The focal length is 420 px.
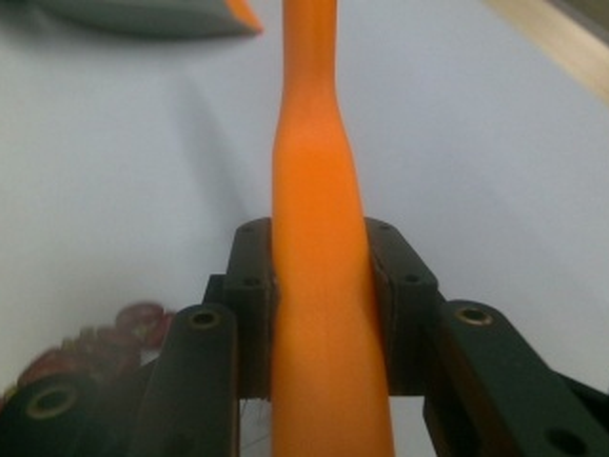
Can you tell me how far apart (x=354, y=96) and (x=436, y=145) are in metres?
0.05

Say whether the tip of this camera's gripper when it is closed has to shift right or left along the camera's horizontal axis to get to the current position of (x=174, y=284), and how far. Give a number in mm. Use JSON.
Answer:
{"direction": "left", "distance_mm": 51}

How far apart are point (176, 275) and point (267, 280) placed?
0.298 feet

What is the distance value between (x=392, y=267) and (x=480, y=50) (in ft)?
0.83

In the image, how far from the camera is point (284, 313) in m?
0.08

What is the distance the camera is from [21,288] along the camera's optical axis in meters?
0.15

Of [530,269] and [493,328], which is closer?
[493,328]

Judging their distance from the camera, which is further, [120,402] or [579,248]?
[579,248]

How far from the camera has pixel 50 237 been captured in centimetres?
15.9

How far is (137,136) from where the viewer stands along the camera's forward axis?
19.5cm

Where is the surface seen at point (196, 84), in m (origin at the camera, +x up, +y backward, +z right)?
(0.078, -0.221, -0.058)

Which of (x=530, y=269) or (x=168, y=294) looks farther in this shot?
(x=530, y=269)

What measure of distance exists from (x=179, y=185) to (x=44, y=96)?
0.300ft

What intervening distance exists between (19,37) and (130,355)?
202 millimetres

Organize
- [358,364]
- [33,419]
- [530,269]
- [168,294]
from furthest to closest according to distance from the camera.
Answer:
[530,269], [168,294], [358,364], [33,419]

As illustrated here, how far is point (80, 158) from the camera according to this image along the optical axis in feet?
0.60

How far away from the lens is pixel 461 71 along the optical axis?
263mm

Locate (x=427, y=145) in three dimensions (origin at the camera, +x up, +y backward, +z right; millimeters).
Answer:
(43, -221, 64)

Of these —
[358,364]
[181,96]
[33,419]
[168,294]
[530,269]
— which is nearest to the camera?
[33,419]

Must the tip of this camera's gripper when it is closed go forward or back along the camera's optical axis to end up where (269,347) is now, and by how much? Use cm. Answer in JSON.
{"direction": "back", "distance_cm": 3.5}

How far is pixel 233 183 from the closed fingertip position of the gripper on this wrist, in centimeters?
8.6

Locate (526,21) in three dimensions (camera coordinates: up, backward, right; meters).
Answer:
(0.166, -0.343, 0.178)

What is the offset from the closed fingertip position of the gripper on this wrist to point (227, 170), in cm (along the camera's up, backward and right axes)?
(3.3, -7.9, -3.7)

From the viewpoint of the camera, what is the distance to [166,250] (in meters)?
0.16

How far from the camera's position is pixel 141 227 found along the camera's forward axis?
16.7 cm

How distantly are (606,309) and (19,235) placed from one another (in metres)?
0.24

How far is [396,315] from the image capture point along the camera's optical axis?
77 mm
